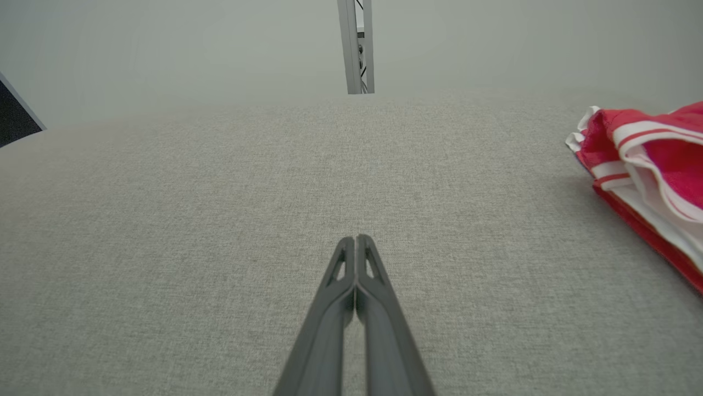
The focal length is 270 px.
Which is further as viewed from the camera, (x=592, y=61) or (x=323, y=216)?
(x=592, y=61)

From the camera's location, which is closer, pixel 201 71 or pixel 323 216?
pixel 323 216

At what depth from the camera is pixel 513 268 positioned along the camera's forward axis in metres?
0.15

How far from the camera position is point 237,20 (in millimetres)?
584

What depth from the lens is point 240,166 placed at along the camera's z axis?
0.816 feet

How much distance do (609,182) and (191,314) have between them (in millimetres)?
258

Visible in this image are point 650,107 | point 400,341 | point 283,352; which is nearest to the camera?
point 400,341

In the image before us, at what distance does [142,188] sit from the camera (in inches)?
9.42

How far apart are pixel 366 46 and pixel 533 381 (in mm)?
684

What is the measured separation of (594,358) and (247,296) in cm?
17.8

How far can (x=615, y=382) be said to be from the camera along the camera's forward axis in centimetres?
11.4

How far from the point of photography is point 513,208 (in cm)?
18.4

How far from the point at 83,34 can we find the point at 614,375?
3.439ft

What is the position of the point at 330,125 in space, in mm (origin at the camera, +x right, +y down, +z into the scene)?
(-23, -104, 301)

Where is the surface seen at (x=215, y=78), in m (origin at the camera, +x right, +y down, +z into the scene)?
(-0.340, -0.350, 0.672)

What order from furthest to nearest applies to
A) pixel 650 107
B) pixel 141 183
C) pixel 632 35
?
pixel 632 35 → pixel 650 107 → pixel 141 183

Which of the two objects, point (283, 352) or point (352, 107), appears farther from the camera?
point (352, 107)

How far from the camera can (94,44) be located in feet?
2.07

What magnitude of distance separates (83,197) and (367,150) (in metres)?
0.27

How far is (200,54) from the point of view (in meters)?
0.64

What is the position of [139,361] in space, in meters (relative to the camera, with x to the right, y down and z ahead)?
(-0.112, 0.076, 0.140)

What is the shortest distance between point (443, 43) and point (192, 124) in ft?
1.78

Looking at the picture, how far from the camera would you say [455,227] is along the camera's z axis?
177 millimetres
